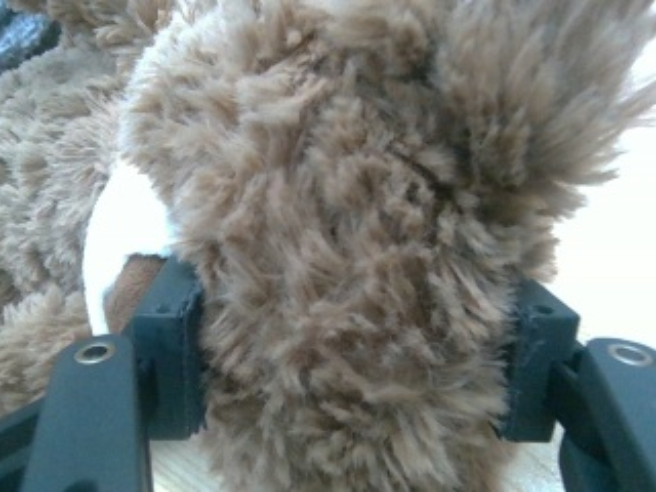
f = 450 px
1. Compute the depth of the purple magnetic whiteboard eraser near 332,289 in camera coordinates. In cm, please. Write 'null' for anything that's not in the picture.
null
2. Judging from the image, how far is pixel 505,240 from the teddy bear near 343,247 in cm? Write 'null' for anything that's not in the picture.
approximately 2.8 centimeters
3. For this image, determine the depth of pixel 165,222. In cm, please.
approximately 9.0 centimeters
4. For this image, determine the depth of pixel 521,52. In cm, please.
approximately 7.2 centimeters
